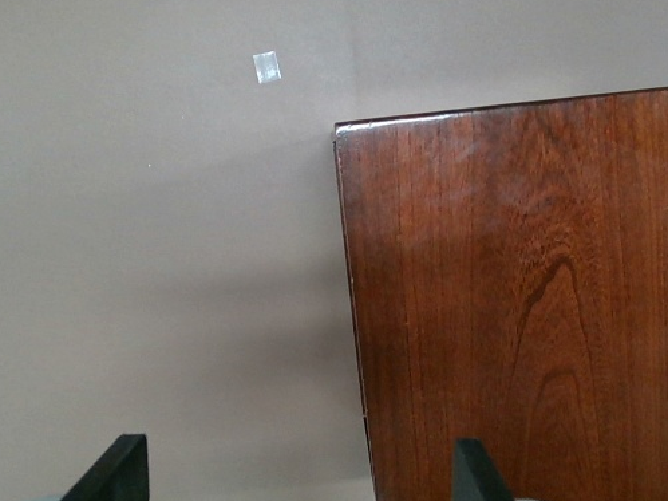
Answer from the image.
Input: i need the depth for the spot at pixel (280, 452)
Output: about 633 mm
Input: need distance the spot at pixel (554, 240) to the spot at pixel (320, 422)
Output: about 374 mm
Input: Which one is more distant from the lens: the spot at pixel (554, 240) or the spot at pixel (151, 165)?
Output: the spot at pixel (151, 165)
